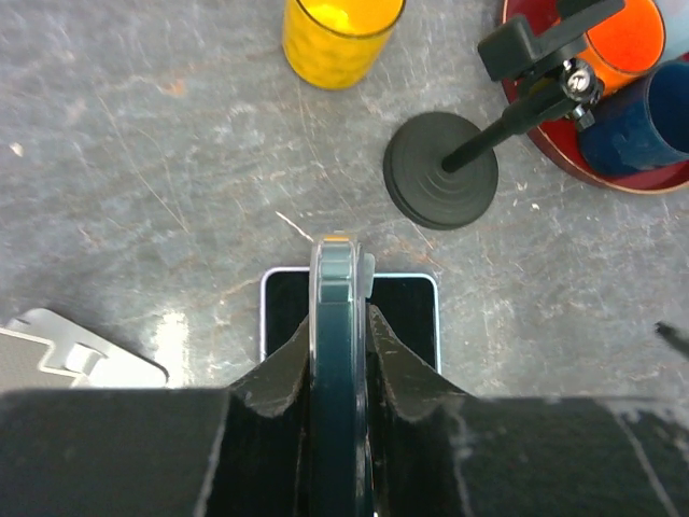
- point (383, 88) range from camera (metres): 0.396
- point-to-point distance point (320, 35)–point (610, 69) (metres): 0.246
- estimated depth of point (24, 255) (metres): 0.310
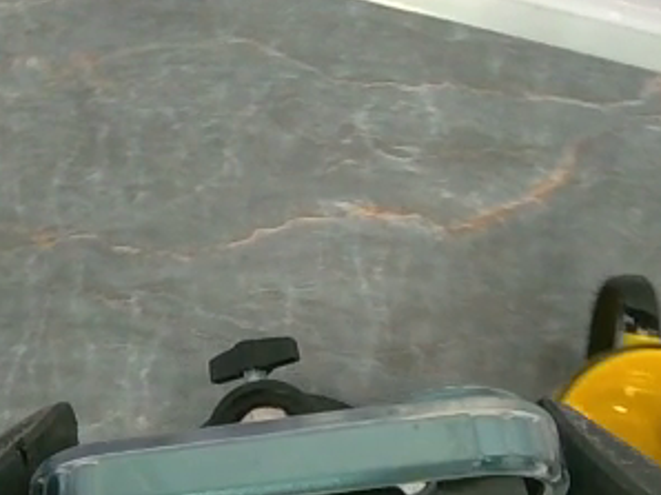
- point (253, 98) range from camera (metres): 0.456
- point-to-point distance point (253, 98)–point (60, 387) (metres): 0.175
- estimated depth of point (506, 149) (metres): 0.443
